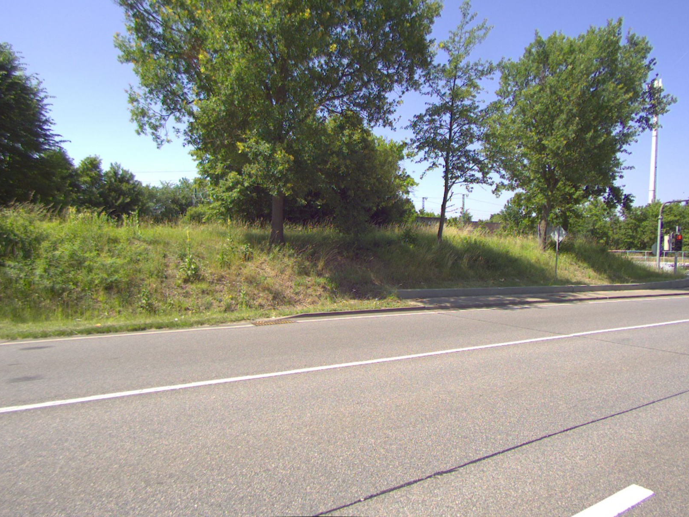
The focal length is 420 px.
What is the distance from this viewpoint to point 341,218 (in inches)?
662

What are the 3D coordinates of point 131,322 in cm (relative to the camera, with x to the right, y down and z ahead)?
(-433, 126, 841)

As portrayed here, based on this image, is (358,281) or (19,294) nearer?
(19,294)

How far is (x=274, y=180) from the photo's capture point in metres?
13.7

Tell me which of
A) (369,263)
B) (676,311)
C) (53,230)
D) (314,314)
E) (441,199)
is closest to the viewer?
(314,314)

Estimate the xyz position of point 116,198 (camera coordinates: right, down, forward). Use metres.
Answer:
(-25.90, -6.57, 46.92)

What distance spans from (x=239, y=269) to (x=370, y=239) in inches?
305

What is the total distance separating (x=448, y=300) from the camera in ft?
45.5

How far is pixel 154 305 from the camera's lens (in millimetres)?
11295

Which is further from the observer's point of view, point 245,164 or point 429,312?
point 245,164

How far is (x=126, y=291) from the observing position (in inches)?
452

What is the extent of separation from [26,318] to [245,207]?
17808mm

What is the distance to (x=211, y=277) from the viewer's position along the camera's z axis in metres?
13.2

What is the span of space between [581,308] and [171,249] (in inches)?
533

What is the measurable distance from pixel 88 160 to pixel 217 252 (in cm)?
4234

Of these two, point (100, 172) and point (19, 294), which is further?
point (100, 172)

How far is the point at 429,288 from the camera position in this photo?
15.0 m

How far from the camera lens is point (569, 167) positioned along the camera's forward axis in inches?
907

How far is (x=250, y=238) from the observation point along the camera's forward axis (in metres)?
16.5

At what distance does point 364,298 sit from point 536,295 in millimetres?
7408

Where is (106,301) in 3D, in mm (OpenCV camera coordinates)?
(-6258, 1093, 10832)

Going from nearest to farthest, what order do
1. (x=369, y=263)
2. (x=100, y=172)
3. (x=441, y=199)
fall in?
(x=369, y=263) → (x=441, y=199) → (x=100, y=172)

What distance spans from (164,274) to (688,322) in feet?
47.3
